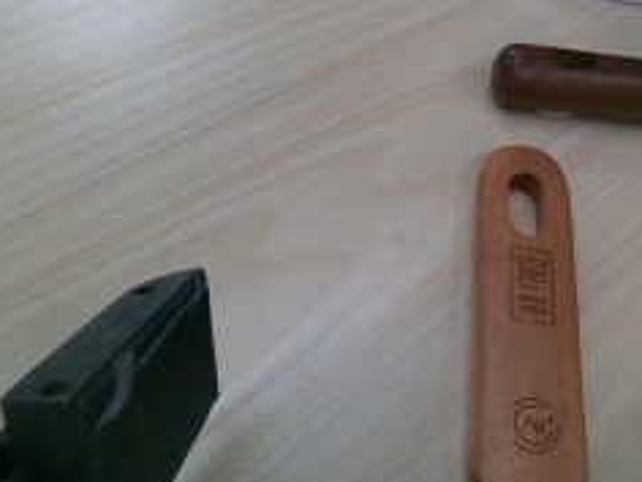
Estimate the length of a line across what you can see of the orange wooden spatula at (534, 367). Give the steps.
True size ≈ 2.5 cm
Edge pixels: (474, 367), (580, 367)
Size in pixels = 580 - 474 = 106 px
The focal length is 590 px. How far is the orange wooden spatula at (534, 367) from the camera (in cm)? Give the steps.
Distance = focal length × true size / size in pixels = 590 × 2.5 / 106 = 13.9 cm
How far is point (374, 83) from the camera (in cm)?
17.9
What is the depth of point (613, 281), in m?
0.16
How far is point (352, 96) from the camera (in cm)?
17.5
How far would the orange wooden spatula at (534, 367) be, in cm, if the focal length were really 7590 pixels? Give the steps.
Distance = focal length × true size / size in pixels = 7590 × 2.5 / 106 = 179.0 cm
